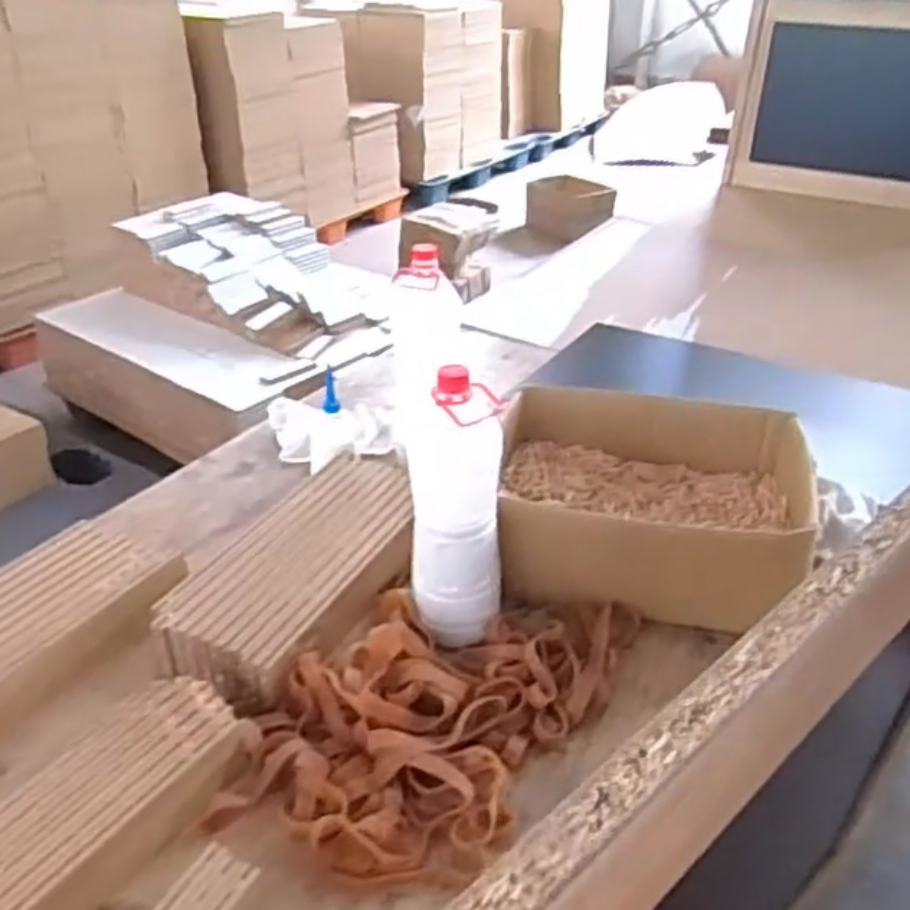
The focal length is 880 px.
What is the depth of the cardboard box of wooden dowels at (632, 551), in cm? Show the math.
Opposite edges: (500, 509), (817, 509)
Physical size ~ 36.9 cm
Size in the image = 817 - 500 = 317 px
Depth = focal length * physical size / size in the image = 880 * 36.9 / 317 = 102.4 cm
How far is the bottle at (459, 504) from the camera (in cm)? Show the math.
Opposite edges: (454, 364), (454, 645)
Physical size ~ 27.4 cm
Size in the image = 645 - 364 = 281 px
Depth = focal length * physical size / size in the image = 880 * 27.4 / 281 = 85.8 cm
